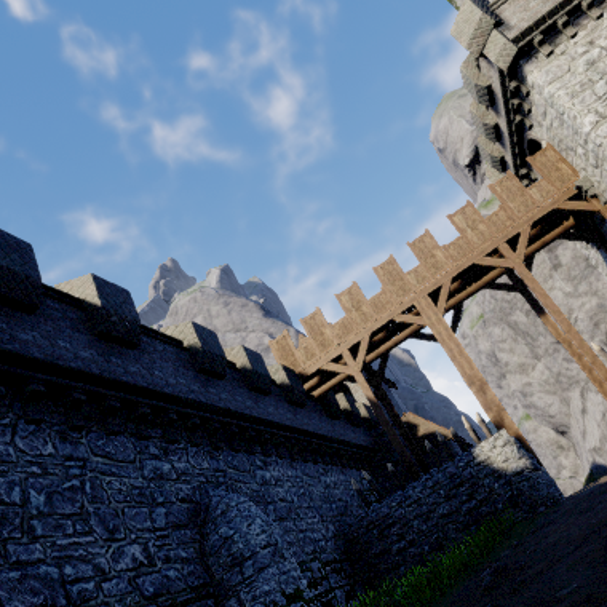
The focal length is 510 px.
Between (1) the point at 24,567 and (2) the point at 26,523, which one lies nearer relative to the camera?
(1) the point at 24,567

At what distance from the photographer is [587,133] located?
1790cm

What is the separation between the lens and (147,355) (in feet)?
48.5

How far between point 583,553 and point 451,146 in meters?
80.6

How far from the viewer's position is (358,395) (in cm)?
3307

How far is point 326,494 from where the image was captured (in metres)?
20.2

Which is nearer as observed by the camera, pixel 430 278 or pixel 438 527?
pixel 438 527

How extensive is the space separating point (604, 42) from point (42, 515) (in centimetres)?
2228

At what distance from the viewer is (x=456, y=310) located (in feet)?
77.3

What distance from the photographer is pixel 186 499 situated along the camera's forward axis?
12.9m

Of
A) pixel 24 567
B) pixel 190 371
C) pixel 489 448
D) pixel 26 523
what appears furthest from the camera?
pixel 489 448

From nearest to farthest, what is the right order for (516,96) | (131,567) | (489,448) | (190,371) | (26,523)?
1. (26,523)
2. (131,567)
3. (190,371)
4. (489,448)
5. (516,96)

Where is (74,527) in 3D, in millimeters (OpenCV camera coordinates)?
(-4291, 4288, 9682)

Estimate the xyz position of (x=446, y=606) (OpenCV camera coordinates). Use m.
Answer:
(2.92, 6.18, 9.60)

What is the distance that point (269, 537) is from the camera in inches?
486

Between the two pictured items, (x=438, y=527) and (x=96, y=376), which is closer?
(x=96, y=376)

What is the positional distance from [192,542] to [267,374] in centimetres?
870

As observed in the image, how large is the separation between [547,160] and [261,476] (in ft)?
55.9

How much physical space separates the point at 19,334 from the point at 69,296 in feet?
8.31

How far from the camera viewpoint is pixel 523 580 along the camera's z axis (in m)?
7.95

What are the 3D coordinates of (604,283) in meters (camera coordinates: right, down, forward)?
(26.25, -1.62, 42.62)

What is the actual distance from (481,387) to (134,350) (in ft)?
41.5

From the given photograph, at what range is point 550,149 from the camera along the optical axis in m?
21.3
